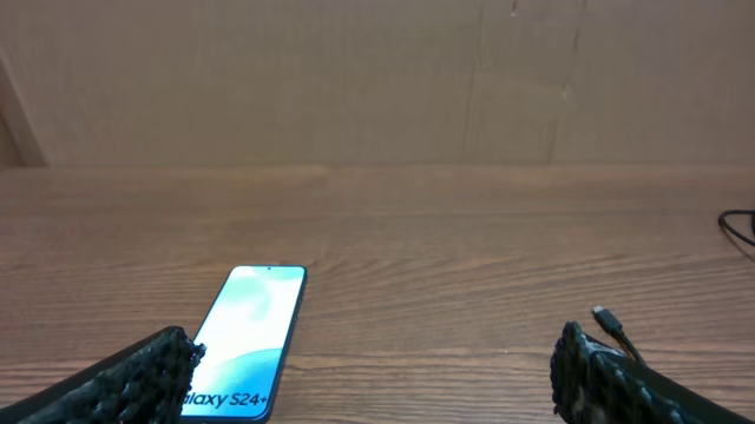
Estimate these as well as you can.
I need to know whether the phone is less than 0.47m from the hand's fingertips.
yes
